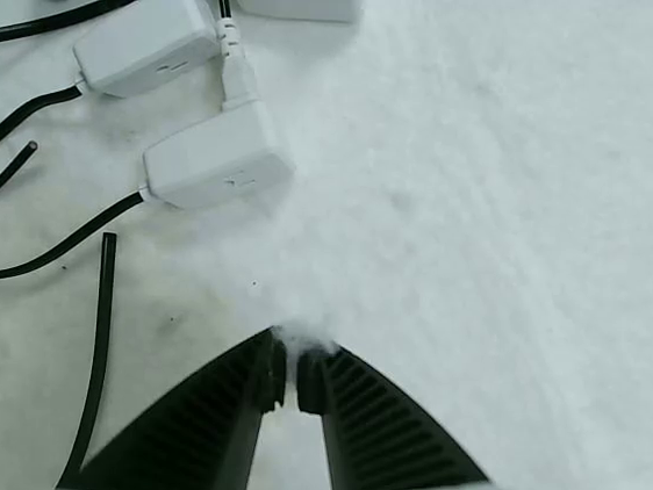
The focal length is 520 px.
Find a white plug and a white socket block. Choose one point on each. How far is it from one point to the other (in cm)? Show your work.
White plug: at (151, 41), depth ≈ 18.3 cm
White socket block: at (231, 156), depth ≈ 18.0 cm
Gap in the image plane ≈ 4.9 cm
Depth gap = 18.3 - 18.0 = 0.3 cm
Distance = √(gap in the image plane² + depth gap²) = √(4.9² + 0.3²) = 4.9 cm
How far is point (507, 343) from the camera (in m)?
0.188
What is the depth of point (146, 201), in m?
0.210
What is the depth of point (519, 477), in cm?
18.6
